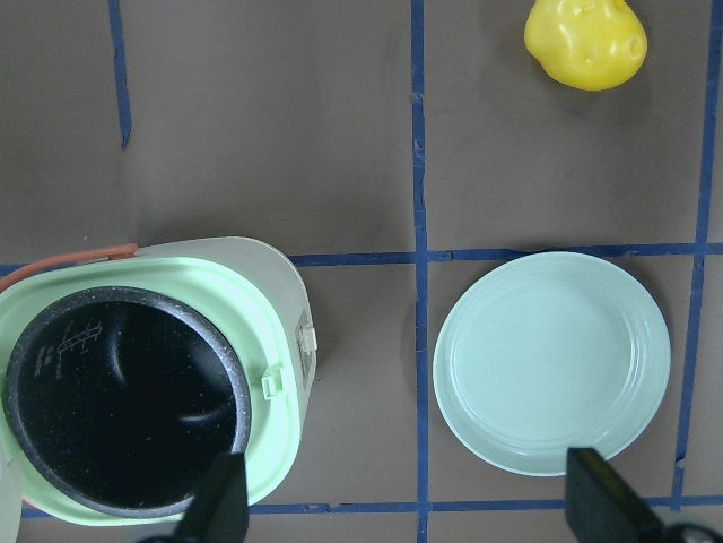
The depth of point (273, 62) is 17 in.
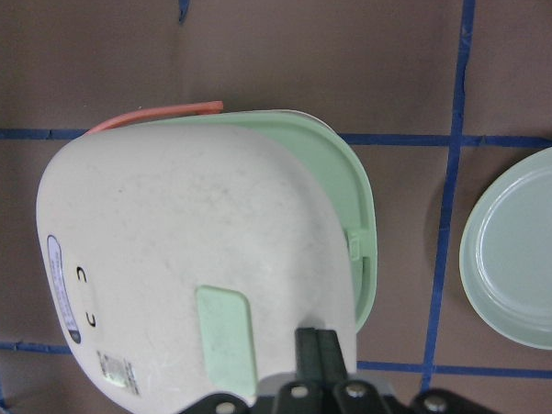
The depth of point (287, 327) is 7 in.
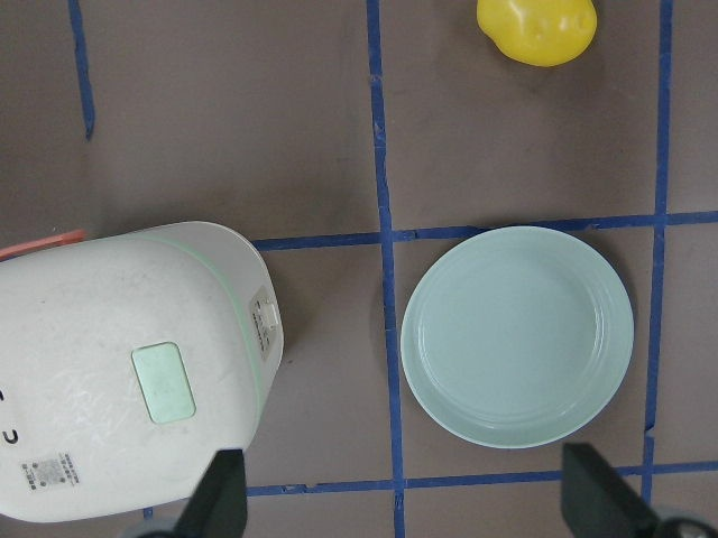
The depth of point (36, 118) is 17 in.
